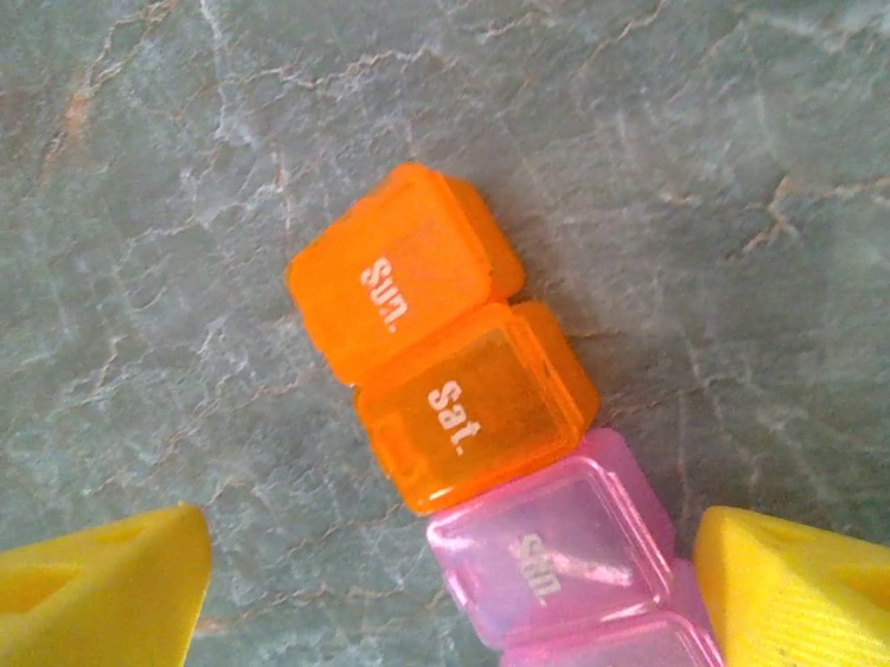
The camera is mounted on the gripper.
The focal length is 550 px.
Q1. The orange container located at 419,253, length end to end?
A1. About 42 mm

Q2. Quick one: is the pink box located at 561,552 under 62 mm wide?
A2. Yep

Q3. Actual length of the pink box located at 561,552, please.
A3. About 43 mm

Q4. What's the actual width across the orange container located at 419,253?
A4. About 28 mm

